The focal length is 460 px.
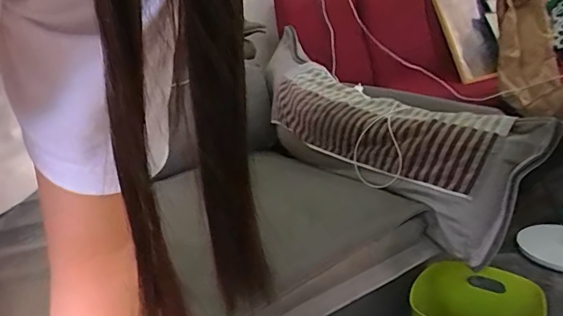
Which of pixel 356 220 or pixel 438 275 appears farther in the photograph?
pixel 438 275

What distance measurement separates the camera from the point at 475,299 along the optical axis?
3.690 ft

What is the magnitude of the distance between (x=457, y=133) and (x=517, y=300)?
39.4cm

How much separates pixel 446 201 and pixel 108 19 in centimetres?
100.5

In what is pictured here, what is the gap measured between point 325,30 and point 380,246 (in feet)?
4.270

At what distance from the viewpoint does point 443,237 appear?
1096 mm

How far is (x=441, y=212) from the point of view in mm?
1074

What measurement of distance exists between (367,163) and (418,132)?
0.520 feet

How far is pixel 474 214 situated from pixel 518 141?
0.712 feet

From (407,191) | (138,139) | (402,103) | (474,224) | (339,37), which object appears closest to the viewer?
(138,139)

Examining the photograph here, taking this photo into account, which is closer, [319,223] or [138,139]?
[138,139]

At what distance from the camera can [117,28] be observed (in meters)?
0.151

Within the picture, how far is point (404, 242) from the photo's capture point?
1030 mm

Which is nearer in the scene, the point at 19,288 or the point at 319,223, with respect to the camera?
the point at 19,288

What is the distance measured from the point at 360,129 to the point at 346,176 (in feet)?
0.432

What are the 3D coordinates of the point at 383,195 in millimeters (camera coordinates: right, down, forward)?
(259, 95, 1175)

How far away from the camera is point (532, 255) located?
1608mm

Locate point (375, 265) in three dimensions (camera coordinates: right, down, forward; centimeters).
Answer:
(19.1, 21.8, 94.5)

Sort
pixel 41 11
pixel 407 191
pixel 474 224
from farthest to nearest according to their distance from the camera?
pixel 407 191 → pixel 474 224 → pixel 41 11

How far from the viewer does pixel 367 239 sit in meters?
0.981

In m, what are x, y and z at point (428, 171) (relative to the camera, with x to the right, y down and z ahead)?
(0.354, 0.033, 1.126)

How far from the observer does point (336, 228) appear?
1.066 meters

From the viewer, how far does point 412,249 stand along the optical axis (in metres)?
1.014
